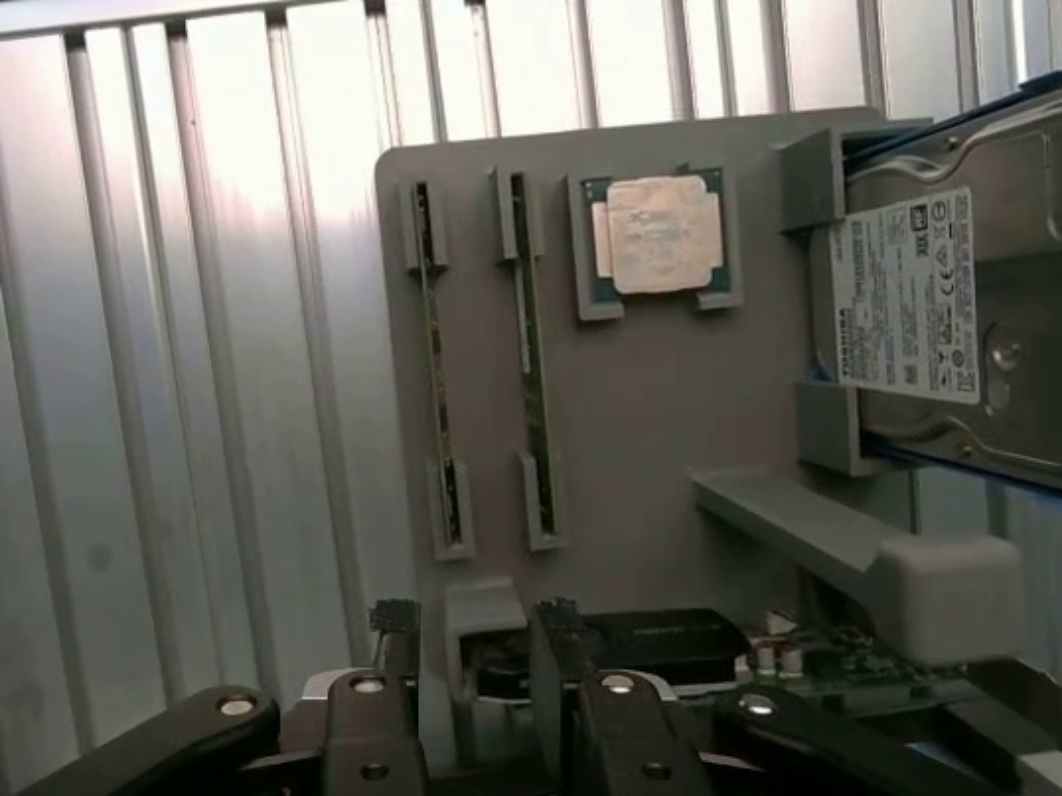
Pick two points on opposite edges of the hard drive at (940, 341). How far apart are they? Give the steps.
True size ≈ 10.3 cm
Edges: (940, 125), (940, 461)
Size in pixels = 461 - 125 = 336 px
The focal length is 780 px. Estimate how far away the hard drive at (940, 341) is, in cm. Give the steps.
Distance = focal length · true size / size in pixels = 780 · 10.3 / 336 = 23.9 cm
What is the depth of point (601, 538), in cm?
31.7
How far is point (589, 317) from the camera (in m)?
0.301
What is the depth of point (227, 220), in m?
0.315
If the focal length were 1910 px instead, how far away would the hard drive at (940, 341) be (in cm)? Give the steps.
Distance = focal length · true size / size in pixels = 1910 · 10.3 / 336 = 58.6 cm
